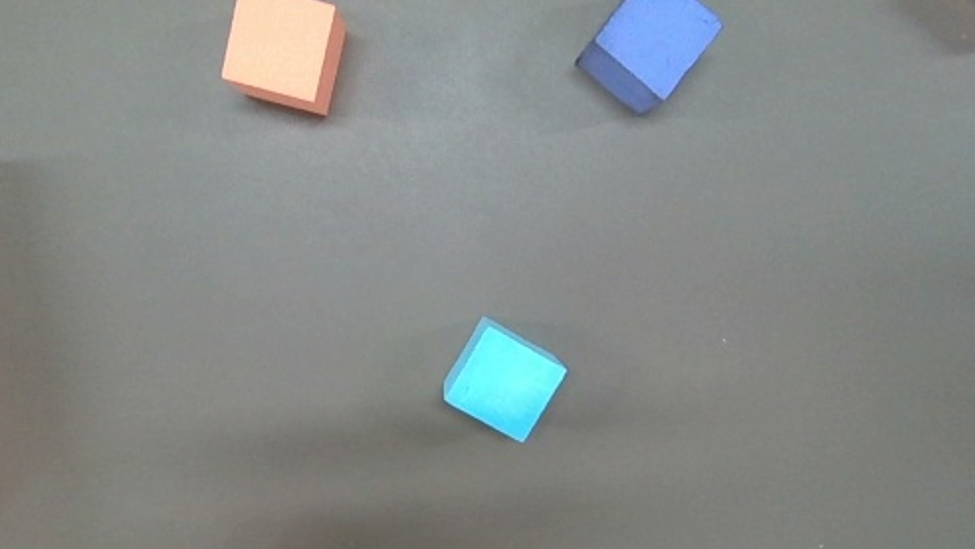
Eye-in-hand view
- Planning a pinch grasp: is the block at (504, 379) narrower than the 3 centimetres finger gap? True or false?
- False
- Distance of the block at (504, 379) from the lens?
- 51 centimetres
